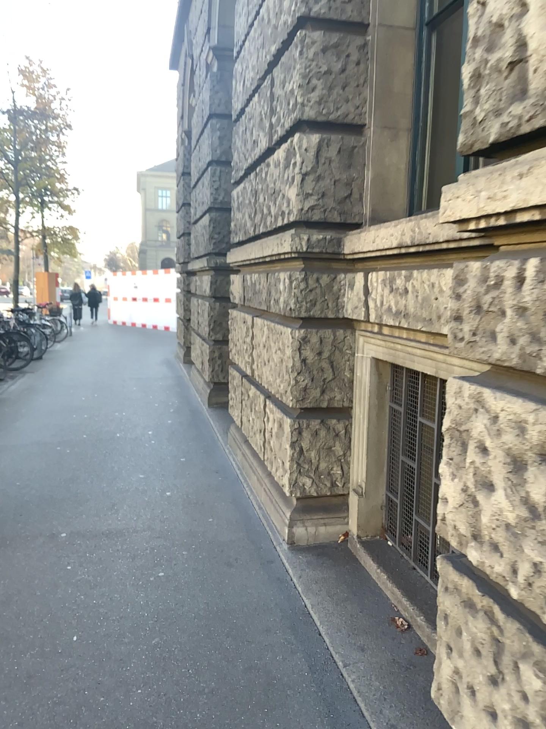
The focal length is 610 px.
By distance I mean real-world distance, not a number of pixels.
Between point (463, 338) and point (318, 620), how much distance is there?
1669 mm

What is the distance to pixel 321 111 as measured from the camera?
327 centimetres

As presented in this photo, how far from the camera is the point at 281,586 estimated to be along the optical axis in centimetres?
301

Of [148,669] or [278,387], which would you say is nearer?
[148,669]

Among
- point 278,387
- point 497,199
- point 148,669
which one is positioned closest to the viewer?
point 497,199

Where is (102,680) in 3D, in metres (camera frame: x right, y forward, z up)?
(-0.65, 2.32, -1.24)

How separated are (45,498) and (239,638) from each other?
225 centimetres

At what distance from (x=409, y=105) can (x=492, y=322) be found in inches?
84.8

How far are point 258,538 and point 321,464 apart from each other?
2.06 feet

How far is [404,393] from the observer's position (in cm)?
307

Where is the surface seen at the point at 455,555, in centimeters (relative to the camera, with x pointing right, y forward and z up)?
(49, 162, -53)

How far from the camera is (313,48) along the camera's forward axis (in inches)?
130

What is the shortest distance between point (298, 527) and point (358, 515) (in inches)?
14.6

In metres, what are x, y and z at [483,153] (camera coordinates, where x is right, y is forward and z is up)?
(0.52, 1.50, 0.50)

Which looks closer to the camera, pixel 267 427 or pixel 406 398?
pixel 406 398

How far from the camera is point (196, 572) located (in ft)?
10.4

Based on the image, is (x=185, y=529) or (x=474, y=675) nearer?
(x=474, y=675)

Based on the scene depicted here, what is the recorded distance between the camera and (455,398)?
1614 mm

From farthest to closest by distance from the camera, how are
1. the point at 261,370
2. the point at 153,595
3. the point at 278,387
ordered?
the point at 261,370, the point at 278,387, the point at 153,595

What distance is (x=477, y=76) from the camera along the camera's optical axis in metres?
1.49

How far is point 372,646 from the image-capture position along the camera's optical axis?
248 centimetres

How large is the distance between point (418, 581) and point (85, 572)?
170 cm

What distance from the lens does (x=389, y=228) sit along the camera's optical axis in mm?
2645
